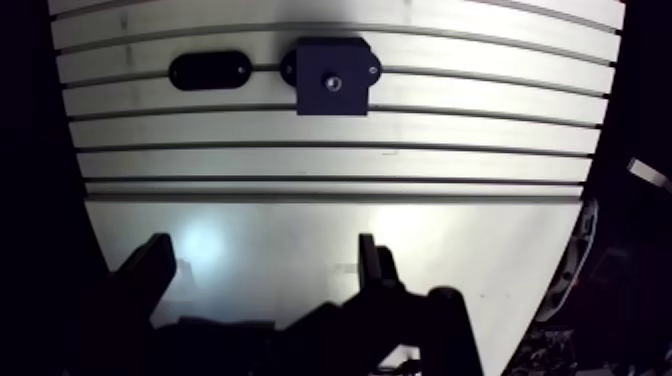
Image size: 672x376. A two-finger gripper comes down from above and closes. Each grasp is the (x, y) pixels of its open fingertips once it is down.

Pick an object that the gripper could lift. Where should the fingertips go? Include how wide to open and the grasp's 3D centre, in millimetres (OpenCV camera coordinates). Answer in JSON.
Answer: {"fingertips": [[290, 76], [374, 76]], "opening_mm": 90, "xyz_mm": [1, -130, 394]}

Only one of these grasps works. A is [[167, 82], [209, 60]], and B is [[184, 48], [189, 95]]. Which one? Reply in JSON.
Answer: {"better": "B", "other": "finger_hits_object"}

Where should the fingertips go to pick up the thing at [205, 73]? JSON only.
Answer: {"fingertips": [[188, 96], [190, 45]]}

